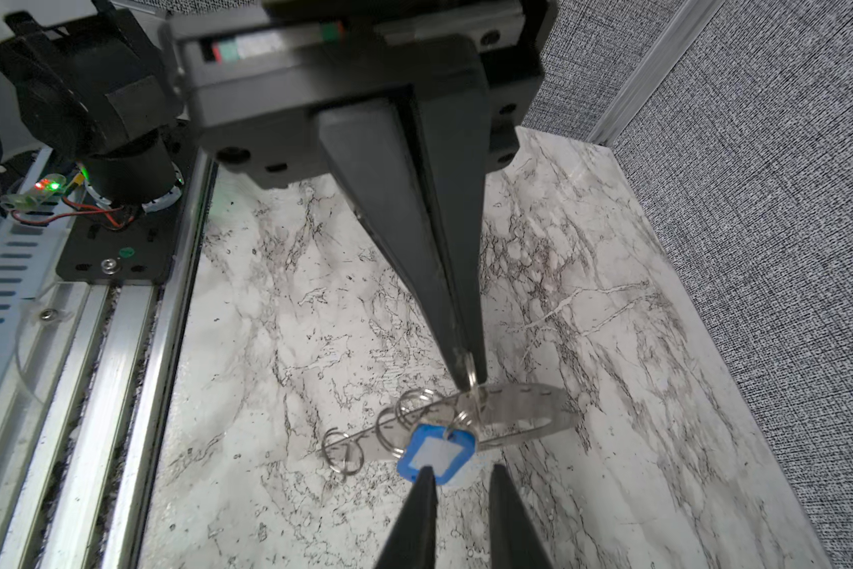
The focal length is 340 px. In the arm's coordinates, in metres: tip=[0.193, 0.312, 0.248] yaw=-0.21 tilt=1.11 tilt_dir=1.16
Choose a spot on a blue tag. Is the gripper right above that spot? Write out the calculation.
Blue tag: at (431, 451)
Going straight down, the gripper lands at: (354, 523)
Error right in the image ~ -0.001 m
Error up in the image ~ 0.013 m
Image right, in the arm's axes = (cos(yaw), sin(yaw)) = (cos(-0.21), sin(-0.21)) = (0.978, -0.208)
Image up, in the arm's axes = (-sin(yaw), cos(yaw)) = (0.208, 0.978)
Move = error right * image right + error up * image up = -0.001 * (0.978, -0.208) + 0.013 * (0.208, 0.978) = (0.002, 0.013) m
Goal = tip + move = (0.193, 0.312) + (0.002, 0.013) = (0.195, 0.325) m
Distance to move = sqrt(0.002**2 + 0.013**2) = 0.013 m
Lined up (within 0.02 m)? 0.013 < 0.02, so yes
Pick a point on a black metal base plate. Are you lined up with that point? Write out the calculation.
Black metal base plate: at (142, 247)
Going straight down, the gripper lands at: (354, 523)
Error right in the image ~ -0.222 m
Error up in the image ~ 0.195 m
Image right, in the arm's axes = (cos(yaw), sin(yaw)) = (cos(-0.21), sin(-0.21)) = (0.978, -0.208)
Image up, in the arm's axes = (-sin(yaw), cos(yaw)) = (0.208, 0.978)
Move = error right * image right + error up * image up = -0.222 * (0.978, -0.208) + 0.195 * (0.208, 0.978) = (-0.177, 0.237) m
Goal = tip + move = (0.193, 0.312) + (-0.177, 0.237) = (0.016, 0.549) m
Distance to move = sqrt((-0.177)**2 + 0.237**2) = 0.296 m
Lined up (within 0.02 m)? 0.296 >= 0.02, so no
